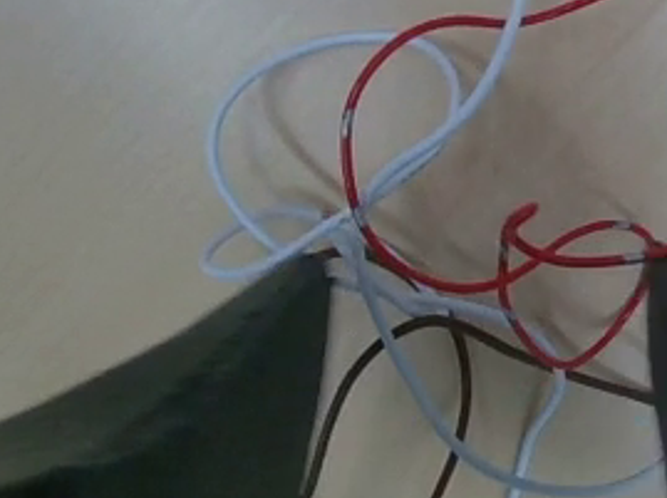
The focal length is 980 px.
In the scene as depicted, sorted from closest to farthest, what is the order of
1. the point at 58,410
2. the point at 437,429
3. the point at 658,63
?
the point at 58,410
the point at 658,63
the point at 437,429

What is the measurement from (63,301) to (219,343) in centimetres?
9.1

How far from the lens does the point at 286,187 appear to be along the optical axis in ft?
0.58

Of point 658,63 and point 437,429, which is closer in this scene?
point 658,63

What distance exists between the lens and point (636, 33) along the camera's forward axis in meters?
0.16

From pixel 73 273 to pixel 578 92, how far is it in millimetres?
98

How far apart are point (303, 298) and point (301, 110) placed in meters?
0.05

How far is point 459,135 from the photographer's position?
0.551 ft

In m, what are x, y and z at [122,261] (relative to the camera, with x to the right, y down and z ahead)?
(-0.037, 0.002, 0.189)

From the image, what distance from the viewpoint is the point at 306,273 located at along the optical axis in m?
0.14

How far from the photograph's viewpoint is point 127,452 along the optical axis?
0.269 ft

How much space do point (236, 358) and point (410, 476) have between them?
0.09 metres

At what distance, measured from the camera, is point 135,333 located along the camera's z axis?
19.3cm

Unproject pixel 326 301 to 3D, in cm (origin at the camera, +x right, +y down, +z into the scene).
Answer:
(-0.1, 0.8, 15.1)

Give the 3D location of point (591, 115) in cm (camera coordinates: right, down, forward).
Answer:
(4.4, -2.3, 16.2)

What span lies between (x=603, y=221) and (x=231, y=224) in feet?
0.22

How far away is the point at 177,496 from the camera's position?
0.09m

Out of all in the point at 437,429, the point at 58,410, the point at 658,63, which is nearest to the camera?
the point at 58,410

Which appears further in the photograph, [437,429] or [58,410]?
[437,429]

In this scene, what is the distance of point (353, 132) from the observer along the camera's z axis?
172 millimetres

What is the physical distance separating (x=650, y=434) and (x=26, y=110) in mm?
127

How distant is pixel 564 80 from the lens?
6.33 inches
